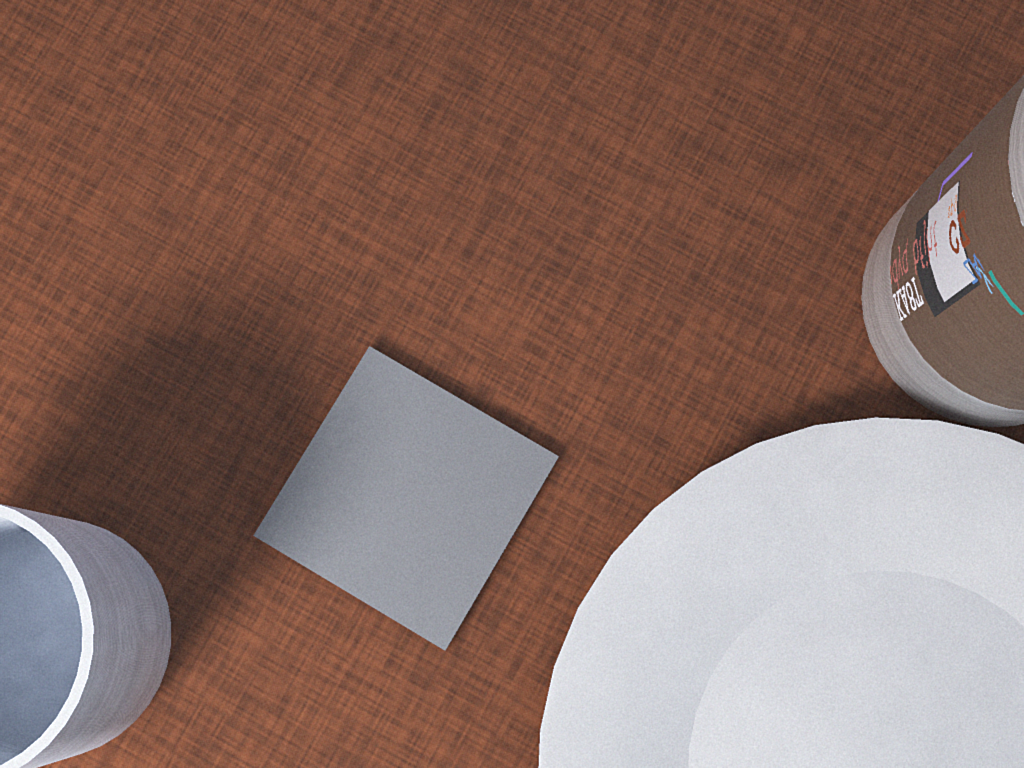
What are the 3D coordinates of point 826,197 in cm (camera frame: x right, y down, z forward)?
(11.0, -6.5, 51.5)

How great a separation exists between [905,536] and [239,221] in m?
0.251

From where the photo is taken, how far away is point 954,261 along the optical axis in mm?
405

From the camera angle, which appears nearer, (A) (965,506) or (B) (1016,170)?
(B) (1016,170)

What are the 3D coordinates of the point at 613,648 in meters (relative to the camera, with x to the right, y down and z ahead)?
(0.033, 0.085, 0.476)

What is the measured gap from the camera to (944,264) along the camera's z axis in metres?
0.414

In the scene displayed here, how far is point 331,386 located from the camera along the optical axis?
0.505 meters

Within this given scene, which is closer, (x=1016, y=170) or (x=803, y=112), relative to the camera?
(x=1016, y=170)

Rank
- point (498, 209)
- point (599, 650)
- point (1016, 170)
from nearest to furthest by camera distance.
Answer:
point (1016, 170) < point (599, 650) < point (498, 209)

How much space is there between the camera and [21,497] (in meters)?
0.500

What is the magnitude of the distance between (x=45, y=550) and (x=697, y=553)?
0.712 feet

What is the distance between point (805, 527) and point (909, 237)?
102 mm

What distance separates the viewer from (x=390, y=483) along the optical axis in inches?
19.49

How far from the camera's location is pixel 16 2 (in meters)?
0.528

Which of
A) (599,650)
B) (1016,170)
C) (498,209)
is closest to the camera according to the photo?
(1016,170)

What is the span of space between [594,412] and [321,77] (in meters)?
0.153

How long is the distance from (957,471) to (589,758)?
0.499ft

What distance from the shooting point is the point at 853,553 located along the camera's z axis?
489 mm

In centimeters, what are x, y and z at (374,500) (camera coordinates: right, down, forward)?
(-4.6, 3.9, 49.4)

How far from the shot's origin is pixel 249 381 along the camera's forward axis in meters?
0.506

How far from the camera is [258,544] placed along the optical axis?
1.630 feet

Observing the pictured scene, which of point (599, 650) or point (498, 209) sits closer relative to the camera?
point (599, 650)

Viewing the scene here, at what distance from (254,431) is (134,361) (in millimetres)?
48
